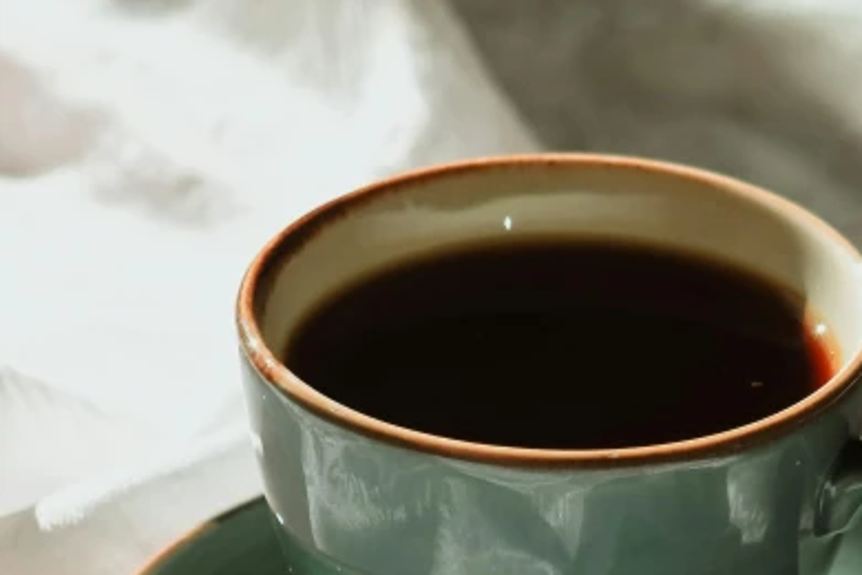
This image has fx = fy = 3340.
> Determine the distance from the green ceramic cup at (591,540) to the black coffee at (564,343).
6.3 cm
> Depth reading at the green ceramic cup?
45.4 cm
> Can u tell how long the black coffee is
8.1 cm
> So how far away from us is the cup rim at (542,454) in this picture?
44.8 cm
